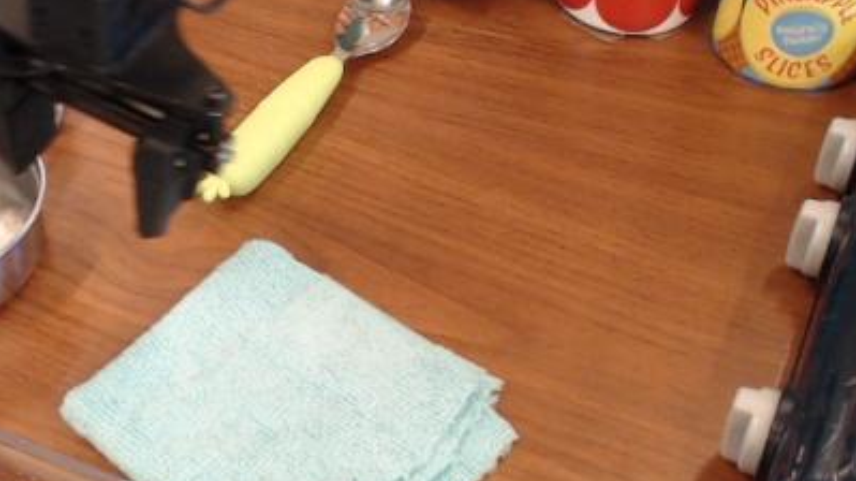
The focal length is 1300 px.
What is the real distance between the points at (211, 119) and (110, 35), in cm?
3.8
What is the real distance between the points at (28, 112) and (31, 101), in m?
0.004
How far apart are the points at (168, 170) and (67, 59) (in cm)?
4.5
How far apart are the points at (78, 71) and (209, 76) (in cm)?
3.9
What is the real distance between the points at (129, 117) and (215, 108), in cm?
3.6
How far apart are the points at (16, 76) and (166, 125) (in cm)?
5.9
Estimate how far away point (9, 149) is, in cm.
44.1
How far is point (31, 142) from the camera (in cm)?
45.2
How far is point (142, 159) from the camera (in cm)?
40.5
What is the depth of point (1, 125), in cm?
43.1
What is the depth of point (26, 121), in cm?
44.3
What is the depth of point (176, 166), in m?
0.402
